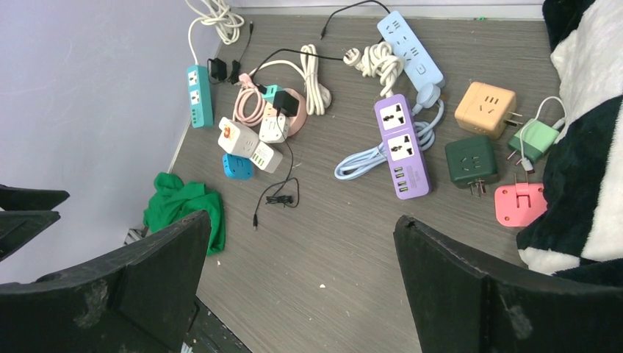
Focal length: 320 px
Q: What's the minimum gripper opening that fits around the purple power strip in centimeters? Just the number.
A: 4.7
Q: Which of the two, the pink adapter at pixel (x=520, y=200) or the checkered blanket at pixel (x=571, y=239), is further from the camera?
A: pink adapter
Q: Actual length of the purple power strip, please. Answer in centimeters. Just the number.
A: 15.8
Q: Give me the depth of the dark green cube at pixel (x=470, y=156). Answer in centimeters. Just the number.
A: 42.2
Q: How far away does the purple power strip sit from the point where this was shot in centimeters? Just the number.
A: 48.0
